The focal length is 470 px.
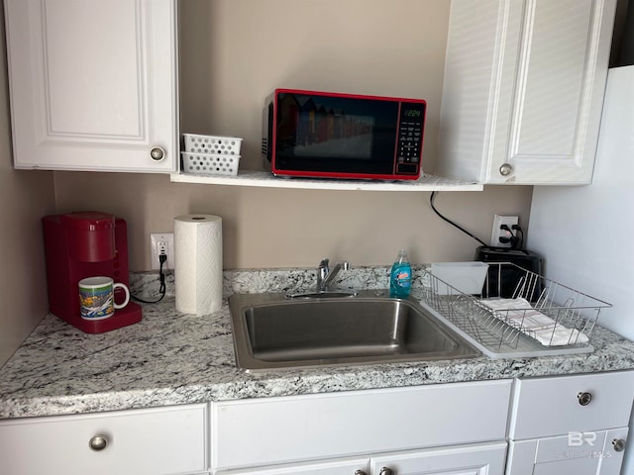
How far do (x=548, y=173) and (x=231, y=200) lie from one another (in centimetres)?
100

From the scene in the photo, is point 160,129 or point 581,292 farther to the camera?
point 581,292

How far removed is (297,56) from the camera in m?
1.52

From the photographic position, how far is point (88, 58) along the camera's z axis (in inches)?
43.8

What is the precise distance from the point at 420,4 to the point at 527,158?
2.06ft

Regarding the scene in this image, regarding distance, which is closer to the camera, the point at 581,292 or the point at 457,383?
the point at 457,383

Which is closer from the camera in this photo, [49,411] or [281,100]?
[49,411]

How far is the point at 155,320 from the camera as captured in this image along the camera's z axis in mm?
1387

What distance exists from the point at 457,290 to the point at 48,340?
1.18 m

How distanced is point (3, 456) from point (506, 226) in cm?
166

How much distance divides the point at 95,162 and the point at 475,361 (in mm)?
1074

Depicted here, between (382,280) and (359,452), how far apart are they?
675mm

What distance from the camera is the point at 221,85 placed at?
4.88 feet

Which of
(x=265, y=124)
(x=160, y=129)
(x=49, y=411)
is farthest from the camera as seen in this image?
(x=265, y=124)

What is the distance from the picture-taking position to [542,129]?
4.59 feet

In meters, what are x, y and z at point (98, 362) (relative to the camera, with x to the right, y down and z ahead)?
(-0.52, 0.30, 1.12)

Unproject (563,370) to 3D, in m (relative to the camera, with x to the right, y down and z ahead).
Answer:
(0.65, 0.35, 1.25)

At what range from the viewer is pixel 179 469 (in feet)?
3.52

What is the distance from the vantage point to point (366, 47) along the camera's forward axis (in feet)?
5.12

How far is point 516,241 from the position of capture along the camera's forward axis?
1802 millimetres

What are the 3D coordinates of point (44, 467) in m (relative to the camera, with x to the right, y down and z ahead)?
(-0.58, 0.49, 1.01)

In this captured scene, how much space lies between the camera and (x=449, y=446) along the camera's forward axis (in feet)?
4.04

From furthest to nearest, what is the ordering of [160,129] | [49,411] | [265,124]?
[265,124]
[160,129]
[49,411]
